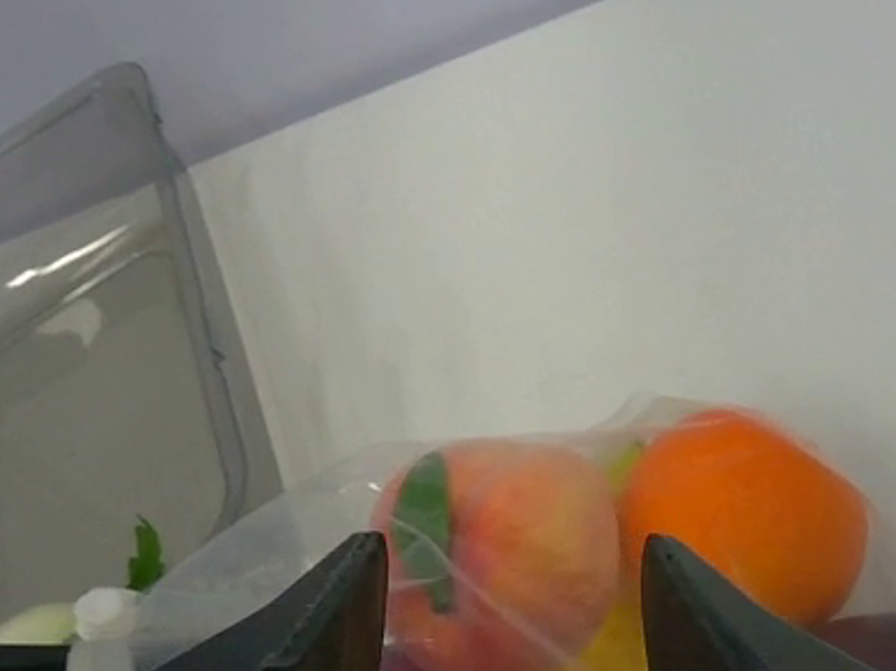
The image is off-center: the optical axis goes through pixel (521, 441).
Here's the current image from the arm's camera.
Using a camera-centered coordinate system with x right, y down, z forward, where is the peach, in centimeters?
(-0.6, 2.3, 24.0)

